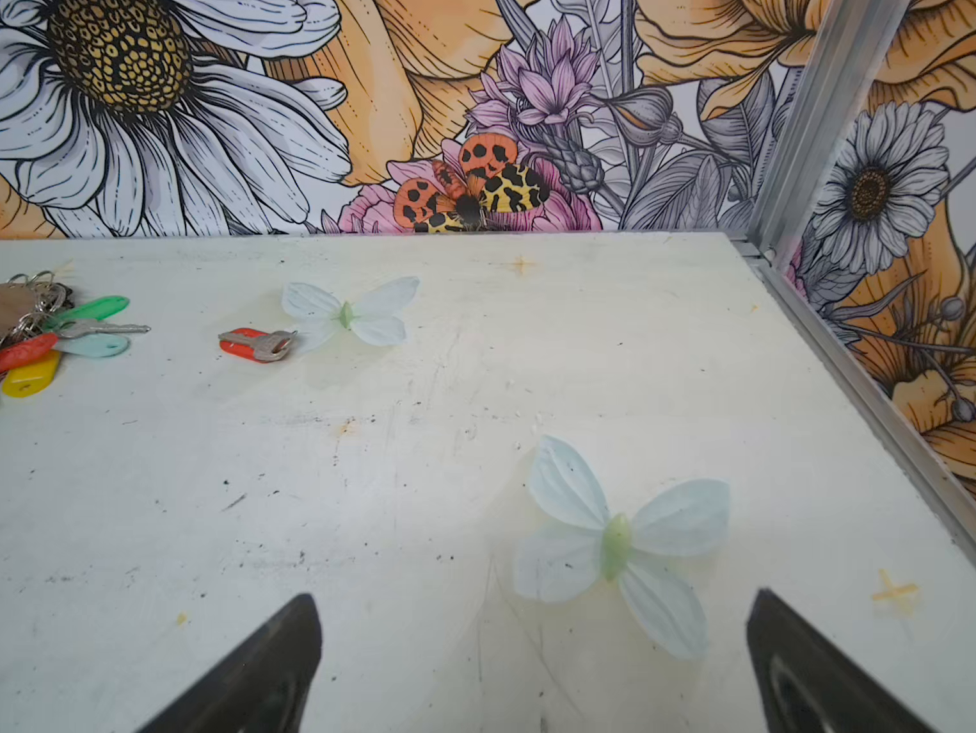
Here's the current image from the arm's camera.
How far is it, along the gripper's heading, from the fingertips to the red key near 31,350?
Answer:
0.191m
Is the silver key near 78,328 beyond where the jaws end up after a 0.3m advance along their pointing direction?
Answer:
nope
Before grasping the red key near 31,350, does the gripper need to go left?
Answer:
yep
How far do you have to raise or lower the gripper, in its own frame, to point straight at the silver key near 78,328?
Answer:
0.021m down
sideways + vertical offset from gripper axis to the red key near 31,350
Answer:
0.315m left; 0.023m down
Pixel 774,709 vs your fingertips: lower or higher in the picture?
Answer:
lower
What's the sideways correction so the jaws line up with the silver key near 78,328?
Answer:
0.311m left
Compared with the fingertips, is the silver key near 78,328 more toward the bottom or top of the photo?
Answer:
top
